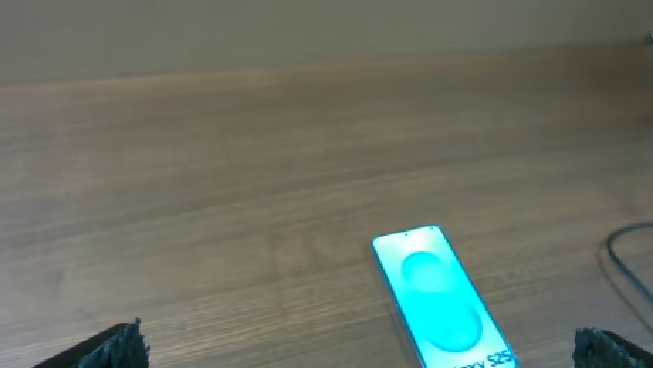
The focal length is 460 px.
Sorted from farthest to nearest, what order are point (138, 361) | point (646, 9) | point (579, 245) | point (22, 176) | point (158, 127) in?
point (646, 9) > point (158, 127) > point (22, 176) > point (579, 245) > point (138, 361)

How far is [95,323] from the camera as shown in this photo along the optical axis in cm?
35.4

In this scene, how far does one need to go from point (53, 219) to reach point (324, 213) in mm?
237

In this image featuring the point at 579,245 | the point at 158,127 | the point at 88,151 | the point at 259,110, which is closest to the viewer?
the point at 579,245

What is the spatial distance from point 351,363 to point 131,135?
1.105 feet

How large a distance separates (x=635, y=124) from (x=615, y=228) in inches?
8.58

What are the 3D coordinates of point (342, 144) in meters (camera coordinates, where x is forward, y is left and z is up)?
(0.516, -0.020, 0.044)

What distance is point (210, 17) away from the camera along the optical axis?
564mm

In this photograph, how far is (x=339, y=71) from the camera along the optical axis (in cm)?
62.5

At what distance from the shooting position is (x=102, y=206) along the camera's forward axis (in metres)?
0.437

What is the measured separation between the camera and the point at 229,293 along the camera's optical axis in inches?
14.79

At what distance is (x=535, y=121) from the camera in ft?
1.866

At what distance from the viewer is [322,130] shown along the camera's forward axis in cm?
53.4

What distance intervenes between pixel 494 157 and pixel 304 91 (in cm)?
24.7

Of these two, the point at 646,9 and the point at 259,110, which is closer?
the point at 259,110

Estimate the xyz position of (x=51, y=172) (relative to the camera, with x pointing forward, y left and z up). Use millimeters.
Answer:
(466, 262, 11)

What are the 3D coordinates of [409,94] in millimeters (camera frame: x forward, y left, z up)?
(595, -110, 117)

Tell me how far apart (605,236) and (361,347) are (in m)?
0.277

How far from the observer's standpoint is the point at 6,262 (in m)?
0.391

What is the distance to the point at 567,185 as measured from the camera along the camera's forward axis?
0.485 m

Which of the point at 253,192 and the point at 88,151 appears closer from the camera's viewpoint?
the point at 253,192

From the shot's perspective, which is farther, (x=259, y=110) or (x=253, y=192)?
(x=259, y=110)
